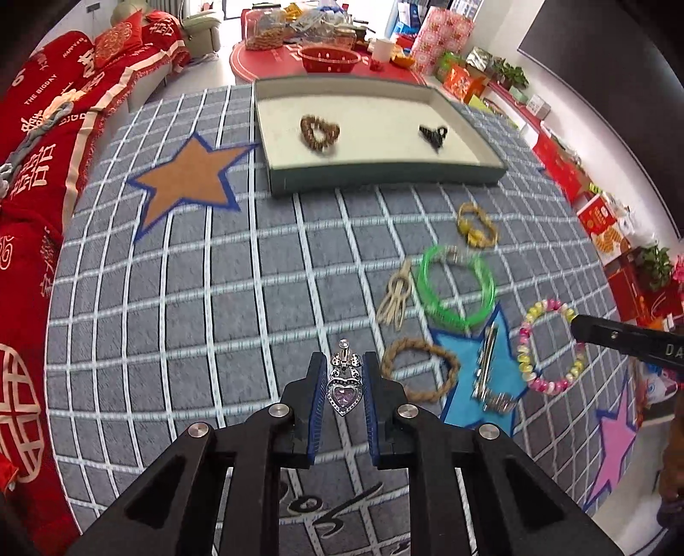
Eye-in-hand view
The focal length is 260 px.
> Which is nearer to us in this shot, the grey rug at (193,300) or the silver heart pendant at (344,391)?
The silver heart pendant
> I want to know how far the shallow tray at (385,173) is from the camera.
Roughly 229 mm
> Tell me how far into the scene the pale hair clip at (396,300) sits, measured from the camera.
Roughly 197 mm
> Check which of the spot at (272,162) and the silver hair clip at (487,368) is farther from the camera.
The spot at (272,162)
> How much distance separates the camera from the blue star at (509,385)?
Roughly 188 mm
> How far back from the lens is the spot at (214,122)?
Roughly 251 mm
